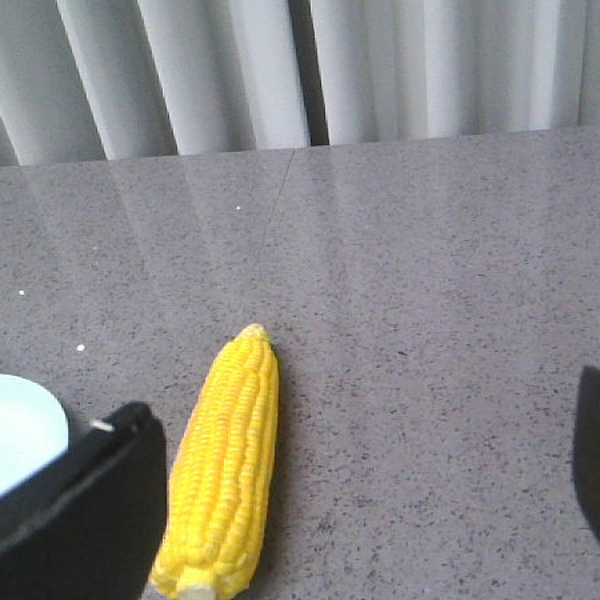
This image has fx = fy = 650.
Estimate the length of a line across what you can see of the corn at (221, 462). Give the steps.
Actual size ≈ 4.7 cm
Edges: (177, 454), (271, 472)
Size in the image = √((271 - 177)² + (472 - 454)²) = 96 px
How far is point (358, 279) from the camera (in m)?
0.519
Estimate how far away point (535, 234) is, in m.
0.549
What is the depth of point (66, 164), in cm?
77.6
